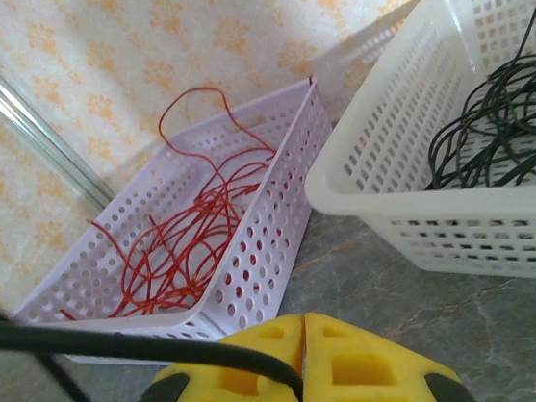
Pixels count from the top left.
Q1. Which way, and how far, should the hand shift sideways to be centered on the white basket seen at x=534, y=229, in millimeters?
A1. right: 104 millimeters

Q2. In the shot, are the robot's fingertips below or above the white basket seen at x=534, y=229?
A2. below

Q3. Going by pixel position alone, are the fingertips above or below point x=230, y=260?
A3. below

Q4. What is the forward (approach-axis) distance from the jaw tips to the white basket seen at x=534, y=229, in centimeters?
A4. 7.7 centimeters

